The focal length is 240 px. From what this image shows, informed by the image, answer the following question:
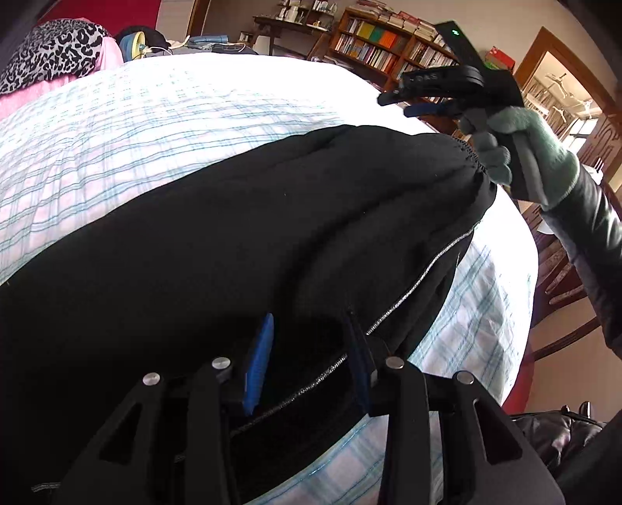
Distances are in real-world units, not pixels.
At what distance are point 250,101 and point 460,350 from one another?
42.8cm

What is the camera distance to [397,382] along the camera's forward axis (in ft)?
0.212

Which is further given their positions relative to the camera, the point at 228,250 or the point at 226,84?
the point at 226,84

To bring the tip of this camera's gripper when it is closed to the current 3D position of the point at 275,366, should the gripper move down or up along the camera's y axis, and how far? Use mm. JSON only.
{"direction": "down", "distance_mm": 20}

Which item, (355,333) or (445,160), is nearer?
(355,333)

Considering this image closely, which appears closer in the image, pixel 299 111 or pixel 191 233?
pixel 191 233

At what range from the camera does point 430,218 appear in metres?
0.209

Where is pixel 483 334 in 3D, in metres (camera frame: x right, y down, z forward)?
(0.163, 0.072, 0.170)

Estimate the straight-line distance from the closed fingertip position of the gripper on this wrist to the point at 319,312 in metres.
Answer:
0.008

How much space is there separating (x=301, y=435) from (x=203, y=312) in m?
0.079

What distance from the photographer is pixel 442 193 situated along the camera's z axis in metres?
0.245

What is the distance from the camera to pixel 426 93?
190 mm

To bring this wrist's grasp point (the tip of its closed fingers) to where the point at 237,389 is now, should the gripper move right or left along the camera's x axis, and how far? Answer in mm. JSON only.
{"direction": "left", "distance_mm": 21}

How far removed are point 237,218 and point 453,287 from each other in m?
0.199

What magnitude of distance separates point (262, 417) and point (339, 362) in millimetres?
48

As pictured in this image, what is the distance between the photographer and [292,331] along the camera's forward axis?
123 mm

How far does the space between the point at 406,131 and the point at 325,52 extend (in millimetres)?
2280

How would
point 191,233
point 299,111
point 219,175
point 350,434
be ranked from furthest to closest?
1. point 299,111
2. point 219,175
3. point 191,233
4. point 350,434

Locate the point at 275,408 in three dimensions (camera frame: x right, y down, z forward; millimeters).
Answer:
(-15, 70, 95)

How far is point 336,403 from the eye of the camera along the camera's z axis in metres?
0.101

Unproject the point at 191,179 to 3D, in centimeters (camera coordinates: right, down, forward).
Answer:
(-9.5, -6.3, 17.1)

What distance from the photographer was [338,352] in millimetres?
118

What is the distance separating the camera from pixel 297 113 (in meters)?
0.340

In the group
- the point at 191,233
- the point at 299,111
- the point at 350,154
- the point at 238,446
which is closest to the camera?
the point at 238,446

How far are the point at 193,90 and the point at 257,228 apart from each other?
0.360 meters

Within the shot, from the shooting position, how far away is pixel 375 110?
49.5 cm

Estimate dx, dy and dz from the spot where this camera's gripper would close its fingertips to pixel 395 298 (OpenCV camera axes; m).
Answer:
(0.057, -0.008, 0.016)
